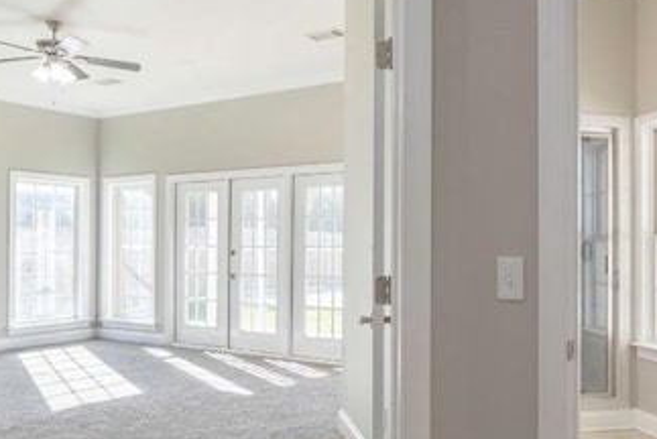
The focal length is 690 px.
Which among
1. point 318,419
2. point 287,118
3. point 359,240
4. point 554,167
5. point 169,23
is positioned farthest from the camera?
point 287,118

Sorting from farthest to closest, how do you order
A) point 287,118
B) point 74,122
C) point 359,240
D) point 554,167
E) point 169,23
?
1. point 74,122
2. point 287,118
3. point 169,23
4. point 359,240
5. point 554,167

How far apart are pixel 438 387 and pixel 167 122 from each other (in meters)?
7.10

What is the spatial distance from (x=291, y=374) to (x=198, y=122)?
11.0 ft

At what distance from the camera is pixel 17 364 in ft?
23.7

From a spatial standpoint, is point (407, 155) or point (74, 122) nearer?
point (407, 155)

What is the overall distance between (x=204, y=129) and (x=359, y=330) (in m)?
4.87

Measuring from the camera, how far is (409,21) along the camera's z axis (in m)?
2.02

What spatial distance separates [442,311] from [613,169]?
3001 mm

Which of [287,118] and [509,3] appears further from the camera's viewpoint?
[287,118]

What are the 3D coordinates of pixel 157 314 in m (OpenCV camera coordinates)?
(-2.02, 1.15, 8.56)

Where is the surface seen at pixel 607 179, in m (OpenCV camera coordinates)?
(1.92, -0.27, 4.52)

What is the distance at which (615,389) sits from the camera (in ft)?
14.6

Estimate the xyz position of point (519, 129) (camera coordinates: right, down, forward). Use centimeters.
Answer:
(56, -27, 197)

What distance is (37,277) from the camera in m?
8.56

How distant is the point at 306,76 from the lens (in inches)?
286

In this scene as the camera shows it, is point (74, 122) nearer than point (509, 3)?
No

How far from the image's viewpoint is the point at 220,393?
5772 millimetres

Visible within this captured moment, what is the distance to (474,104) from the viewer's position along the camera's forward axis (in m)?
2.03

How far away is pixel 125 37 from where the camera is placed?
20.1 feet

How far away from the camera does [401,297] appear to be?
6.65ft

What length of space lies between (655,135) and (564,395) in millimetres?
3105

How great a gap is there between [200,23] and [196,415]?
3073mm
